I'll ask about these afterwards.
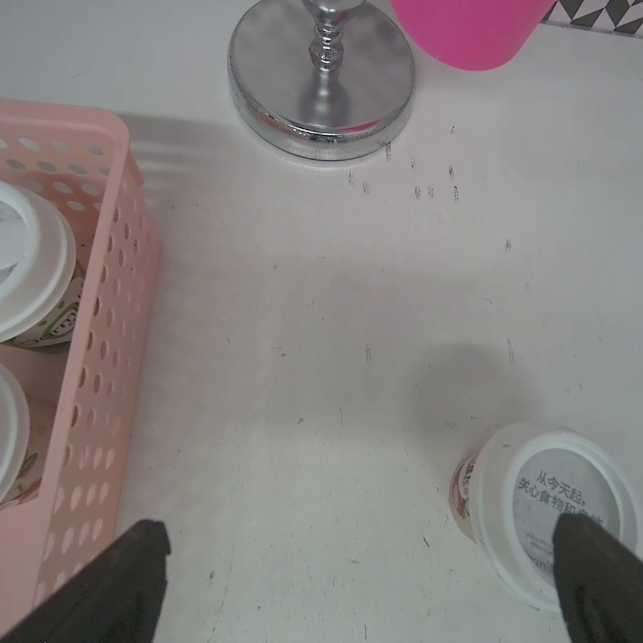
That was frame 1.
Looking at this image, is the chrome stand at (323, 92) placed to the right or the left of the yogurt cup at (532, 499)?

left

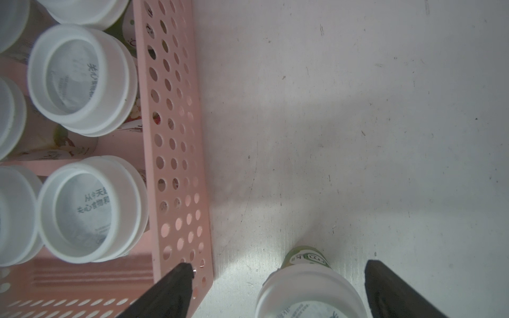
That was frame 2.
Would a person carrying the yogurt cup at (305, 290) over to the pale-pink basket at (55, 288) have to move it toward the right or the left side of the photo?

left

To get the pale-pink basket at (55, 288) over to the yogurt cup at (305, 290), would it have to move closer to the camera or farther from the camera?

closer

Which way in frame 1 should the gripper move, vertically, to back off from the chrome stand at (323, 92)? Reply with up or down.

down

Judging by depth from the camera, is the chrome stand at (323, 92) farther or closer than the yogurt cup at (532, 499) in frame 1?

farther

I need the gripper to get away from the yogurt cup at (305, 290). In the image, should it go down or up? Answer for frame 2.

up

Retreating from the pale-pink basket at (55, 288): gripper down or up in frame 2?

up

